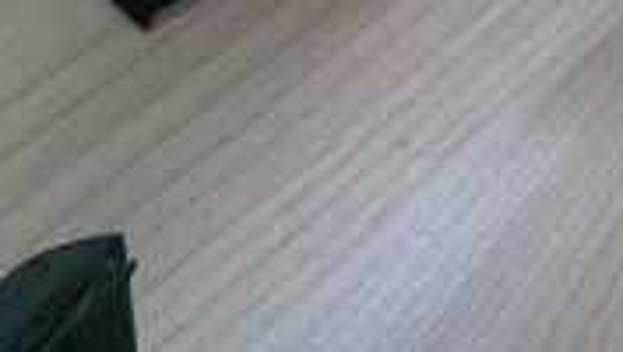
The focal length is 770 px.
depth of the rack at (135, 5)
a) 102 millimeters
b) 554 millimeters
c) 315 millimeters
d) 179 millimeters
d) 179 millimeters
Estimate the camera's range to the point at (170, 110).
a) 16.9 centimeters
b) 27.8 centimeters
a) 16.9 centimeters
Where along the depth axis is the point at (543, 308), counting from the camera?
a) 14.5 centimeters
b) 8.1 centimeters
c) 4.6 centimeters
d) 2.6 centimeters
a) 14.5 centimeters
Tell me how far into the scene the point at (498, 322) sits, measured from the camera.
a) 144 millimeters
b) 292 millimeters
a) 144 millimeters
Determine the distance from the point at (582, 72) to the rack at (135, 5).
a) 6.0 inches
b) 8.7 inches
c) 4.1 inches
c) 4.1 inches
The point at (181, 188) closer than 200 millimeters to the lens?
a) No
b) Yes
b) Yes
